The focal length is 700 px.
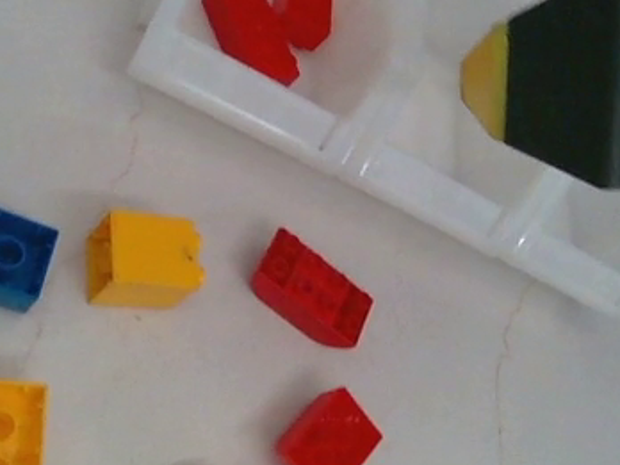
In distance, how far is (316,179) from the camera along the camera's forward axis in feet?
1.318

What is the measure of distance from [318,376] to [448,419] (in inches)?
3.46

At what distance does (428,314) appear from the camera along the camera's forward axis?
0.412 m

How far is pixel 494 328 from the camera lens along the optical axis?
441mm

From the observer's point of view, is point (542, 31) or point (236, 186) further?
point (236, 186)

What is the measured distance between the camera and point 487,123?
21.5 cm

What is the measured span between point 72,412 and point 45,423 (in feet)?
0.095

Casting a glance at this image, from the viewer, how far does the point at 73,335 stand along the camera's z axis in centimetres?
28.5

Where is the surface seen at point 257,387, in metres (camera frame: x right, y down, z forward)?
(-0.025, 0.073, 0.327)

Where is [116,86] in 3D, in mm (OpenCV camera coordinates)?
(-97, -73, 347)

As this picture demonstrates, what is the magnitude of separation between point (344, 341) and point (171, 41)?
0.165 m

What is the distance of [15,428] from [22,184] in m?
0.109

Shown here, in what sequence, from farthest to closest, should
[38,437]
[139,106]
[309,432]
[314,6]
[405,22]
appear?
1. [314,6]
2. [405,22]
3. [139,106]
4. [309,432]
5. [38,437]

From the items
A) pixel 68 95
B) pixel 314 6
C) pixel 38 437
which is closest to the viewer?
pixel 38 437

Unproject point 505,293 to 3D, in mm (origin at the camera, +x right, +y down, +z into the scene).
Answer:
(126, 40, 461)

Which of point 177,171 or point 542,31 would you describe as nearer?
point 542,31

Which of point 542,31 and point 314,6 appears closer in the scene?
point 542,31

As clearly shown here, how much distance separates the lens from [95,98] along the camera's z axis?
33.7cm

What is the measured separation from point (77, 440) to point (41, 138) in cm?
13.5

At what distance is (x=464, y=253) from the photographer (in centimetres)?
45.2

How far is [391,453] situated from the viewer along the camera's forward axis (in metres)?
0.357

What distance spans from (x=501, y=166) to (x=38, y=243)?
11.24 inches

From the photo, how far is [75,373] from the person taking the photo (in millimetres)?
280
